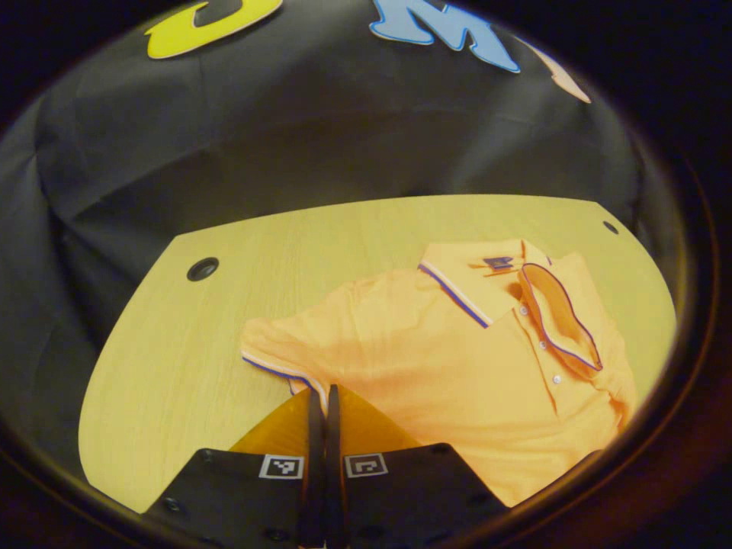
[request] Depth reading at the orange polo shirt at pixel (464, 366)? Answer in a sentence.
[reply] I'd estimate 185 mm.
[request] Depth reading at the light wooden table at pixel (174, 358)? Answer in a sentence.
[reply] I'd estimate 186 mm.
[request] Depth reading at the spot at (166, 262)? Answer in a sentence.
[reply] I'd estimate 329 mm.
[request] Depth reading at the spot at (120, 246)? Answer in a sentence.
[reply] I'd estimate 386 mm.
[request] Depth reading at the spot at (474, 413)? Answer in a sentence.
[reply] I'd estimate 149 mm.
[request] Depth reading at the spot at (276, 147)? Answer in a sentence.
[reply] I'd estimate 345 mm.
